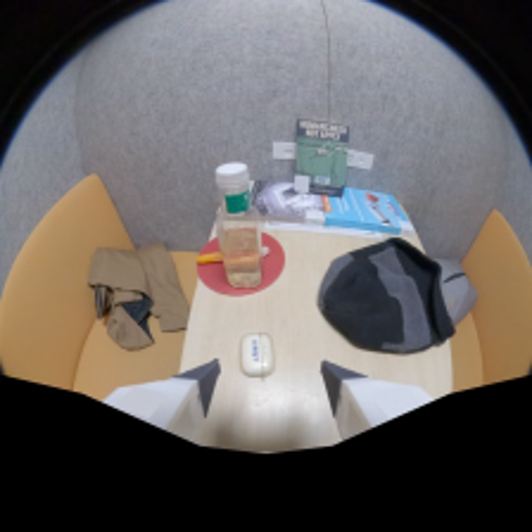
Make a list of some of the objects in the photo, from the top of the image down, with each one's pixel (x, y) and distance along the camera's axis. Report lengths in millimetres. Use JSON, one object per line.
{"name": "green book", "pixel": [321, 146], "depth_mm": 459}
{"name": "gray magazine", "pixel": [279, 200], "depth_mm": 512}
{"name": "blue book", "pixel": [366, 210], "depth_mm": 487}
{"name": "clear plastic bottle", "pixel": [238, 236], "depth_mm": 273}
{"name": "orange marker", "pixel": [214, 257], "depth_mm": 389}
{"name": "red round placemat", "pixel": [212, 276], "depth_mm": 379}
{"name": "brown jacket", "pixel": [117, 276], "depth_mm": 587}
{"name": "black and gray cap", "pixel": [383, 298], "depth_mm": 302}
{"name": "white earbud case", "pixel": [257, 359], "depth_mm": 254}

